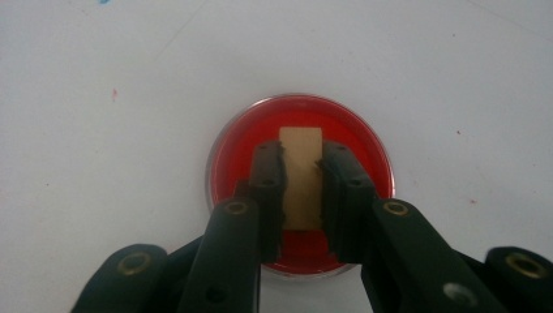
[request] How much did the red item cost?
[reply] Can't tell from the photo.
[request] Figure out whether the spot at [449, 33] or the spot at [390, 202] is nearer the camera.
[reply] That would be the spot at [390, 202].
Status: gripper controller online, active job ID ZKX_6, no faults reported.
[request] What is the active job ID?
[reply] ZKX_6
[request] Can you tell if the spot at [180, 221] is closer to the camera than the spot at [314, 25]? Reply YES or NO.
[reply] YES.
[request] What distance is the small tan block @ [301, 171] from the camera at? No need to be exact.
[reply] That's 4 inches.
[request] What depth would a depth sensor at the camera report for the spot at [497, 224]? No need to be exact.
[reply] Close to 5 inches.
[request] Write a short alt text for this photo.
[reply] A dark gripper holds a tan block above a round red dish on a white surface.
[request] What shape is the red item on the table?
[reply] Round, like a circle.
